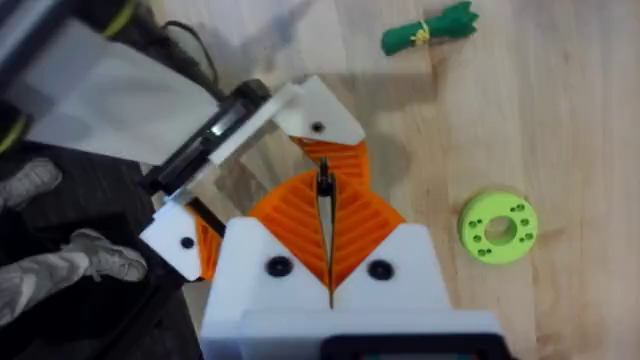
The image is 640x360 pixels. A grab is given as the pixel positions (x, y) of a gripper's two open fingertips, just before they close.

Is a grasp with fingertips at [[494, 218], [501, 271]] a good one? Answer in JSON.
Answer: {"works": true}

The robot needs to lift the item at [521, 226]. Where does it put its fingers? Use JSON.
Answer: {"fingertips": [[493, 226], [537, 234]]}

